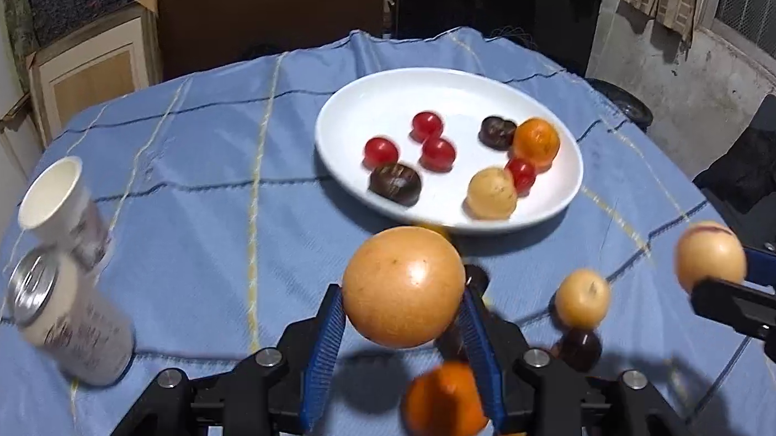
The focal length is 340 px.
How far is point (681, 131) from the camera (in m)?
1.084
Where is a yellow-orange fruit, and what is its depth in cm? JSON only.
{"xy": [404, 279], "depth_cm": 10.3}
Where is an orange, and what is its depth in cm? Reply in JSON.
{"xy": [441, 408], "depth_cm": 14.3}
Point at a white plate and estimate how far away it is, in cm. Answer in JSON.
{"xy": [379, 105], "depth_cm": 36.4}
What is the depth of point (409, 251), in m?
0.109
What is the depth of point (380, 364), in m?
0.192
